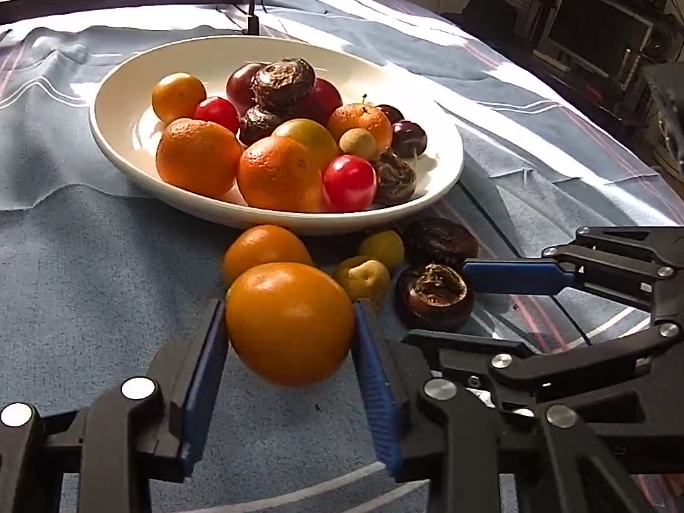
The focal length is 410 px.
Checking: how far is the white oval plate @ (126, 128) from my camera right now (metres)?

0.25 m.

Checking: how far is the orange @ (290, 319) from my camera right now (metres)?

0.10 m.

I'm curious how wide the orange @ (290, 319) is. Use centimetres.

3 cm.

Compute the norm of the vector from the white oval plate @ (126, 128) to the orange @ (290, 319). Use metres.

0.20 m.

